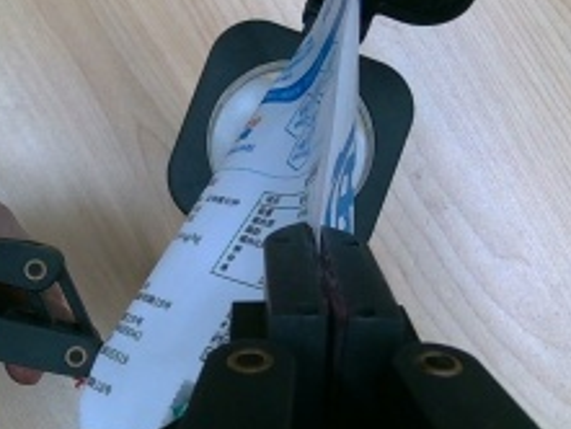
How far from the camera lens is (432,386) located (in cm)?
6.8

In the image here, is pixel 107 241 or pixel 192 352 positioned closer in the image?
pixel 192 352

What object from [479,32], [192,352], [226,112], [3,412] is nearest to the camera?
[192,352]

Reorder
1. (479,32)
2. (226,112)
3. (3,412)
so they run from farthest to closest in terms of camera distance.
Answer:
1. (479,32)
2. (3,412)
3. (226,112)

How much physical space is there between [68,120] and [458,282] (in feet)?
0.67

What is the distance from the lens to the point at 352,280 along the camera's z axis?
0.287ft

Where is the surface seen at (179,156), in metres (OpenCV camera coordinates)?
(-0.036, -0.019, 0.189)

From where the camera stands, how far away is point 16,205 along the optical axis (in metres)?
0.27

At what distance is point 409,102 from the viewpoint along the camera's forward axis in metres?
0.20

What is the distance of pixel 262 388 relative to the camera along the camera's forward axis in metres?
0.06

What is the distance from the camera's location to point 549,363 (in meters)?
0.27

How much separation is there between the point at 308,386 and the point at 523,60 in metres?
0.25

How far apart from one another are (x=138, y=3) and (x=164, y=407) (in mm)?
219

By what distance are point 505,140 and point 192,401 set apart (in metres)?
0.25

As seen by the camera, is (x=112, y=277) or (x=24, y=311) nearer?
(x=24, y=311)

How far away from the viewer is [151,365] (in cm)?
12.0

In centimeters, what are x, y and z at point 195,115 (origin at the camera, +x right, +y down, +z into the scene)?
(-3.1, -3.3, 19.0)

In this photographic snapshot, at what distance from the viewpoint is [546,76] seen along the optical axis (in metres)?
0.28

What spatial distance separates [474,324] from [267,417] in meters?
0.23

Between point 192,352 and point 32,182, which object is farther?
point 32,182

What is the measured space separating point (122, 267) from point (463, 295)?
165mm

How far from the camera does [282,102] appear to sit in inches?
6.37

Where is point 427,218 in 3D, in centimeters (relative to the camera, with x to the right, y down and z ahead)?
(6.9, 0.2, 27.6)
